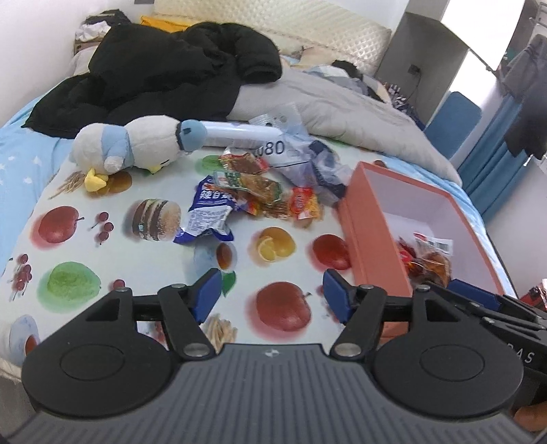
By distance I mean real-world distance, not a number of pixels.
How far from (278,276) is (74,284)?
31.7 centimetres

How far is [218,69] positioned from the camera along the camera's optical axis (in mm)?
670

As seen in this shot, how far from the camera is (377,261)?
14.92 inches

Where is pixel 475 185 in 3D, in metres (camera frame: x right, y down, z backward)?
(1.938, -0.283, -1.880)

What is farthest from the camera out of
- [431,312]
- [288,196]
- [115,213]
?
[288,196]

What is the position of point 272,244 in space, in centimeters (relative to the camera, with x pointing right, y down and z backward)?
(-0.1, 5.0, -44.5)

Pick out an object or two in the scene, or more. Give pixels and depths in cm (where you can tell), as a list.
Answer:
- white-and-blue plush bird (137, 147): 39.9 cm
- blue-and-white packet (209, 215): 42.0 cm
- black jacket (164, 75): 54.4 cm
- clear plastic bag (308, 157)
- pink box (373, 239): 40.5 cm
- green-and-orange packet (255, 186): 48.5 cm

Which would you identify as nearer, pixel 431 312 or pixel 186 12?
pixel 431 312

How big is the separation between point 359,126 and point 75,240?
84.5cm

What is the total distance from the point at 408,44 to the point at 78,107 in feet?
7.468

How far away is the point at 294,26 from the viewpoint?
1.489 meters

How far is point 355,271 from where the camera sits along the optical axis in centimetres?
44.0

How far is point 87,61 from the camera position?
2.119 ft

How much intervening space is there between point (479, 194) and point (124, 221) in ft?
8.625

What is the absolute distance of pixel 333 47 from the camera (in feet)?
5.304

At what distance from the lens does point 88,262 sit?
0.306 metres

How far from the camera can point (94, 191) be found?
39.8 centimetres

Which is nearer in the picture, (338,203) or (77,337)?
(77,337)
